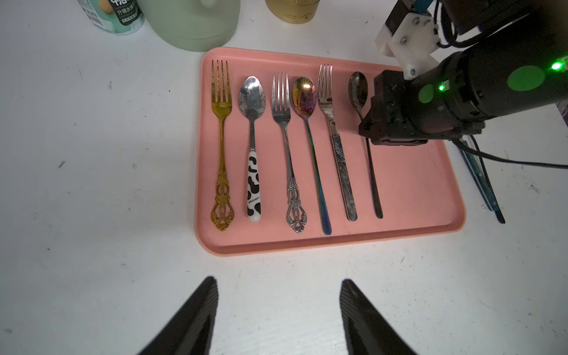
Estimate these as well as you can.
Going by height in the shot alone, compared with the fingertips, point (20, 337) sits lower.
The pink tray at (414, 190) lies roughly 29.2 centimetres from the fingertips.
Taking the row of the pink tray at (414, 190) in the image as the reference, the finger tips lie below it.
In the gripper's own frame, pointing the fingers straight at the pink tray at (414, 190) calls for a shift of 20.4 centimetres right and 6.9 centimetres down.
